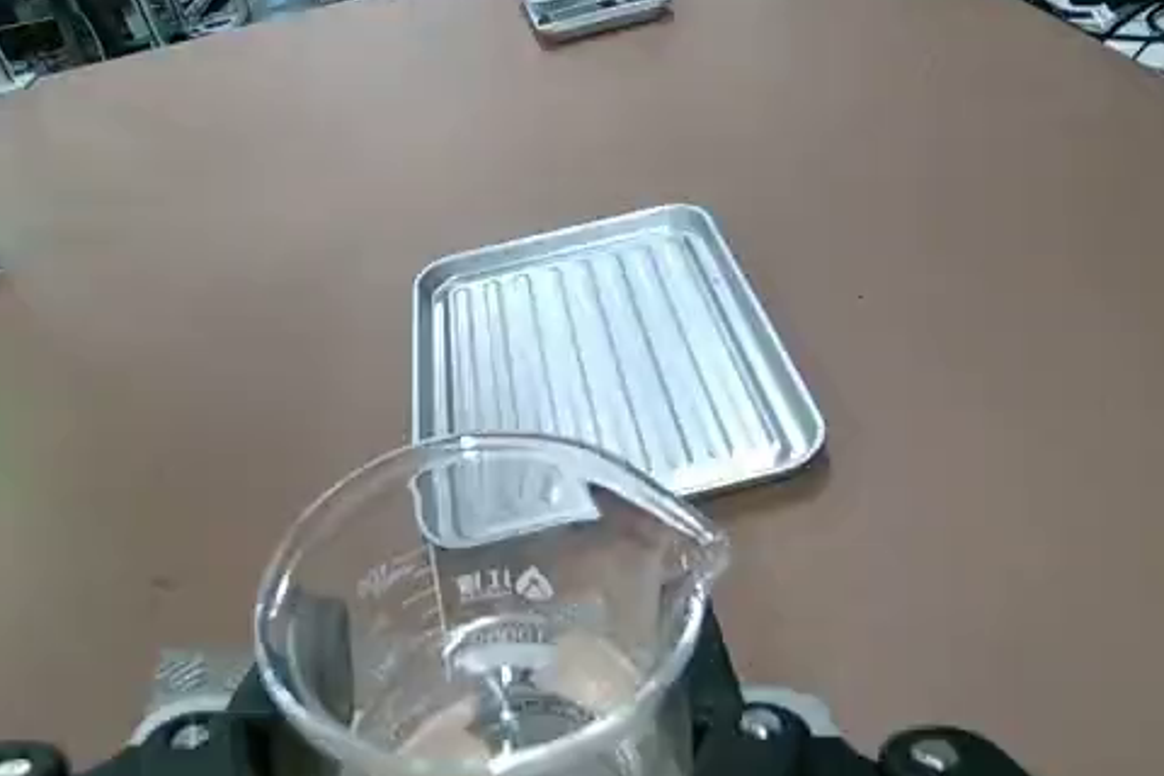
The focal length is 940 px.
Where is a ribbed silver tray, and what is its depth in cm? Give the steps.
Location: (619, 335)
Edges: (413, 407), (771, 331)
Apparent size = √((771 − 413)² + (407 − 331)²) = 366 px
Physical size ≈ 19.8 cm
Depth = focal length × physical size ÷ apparent size = 940 × 19.8 ÷ 366 = 50.9 cm
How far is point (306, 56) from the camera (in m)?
1.137
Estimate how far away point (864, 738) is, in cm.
32.7
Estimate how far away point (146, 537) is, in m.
0.488
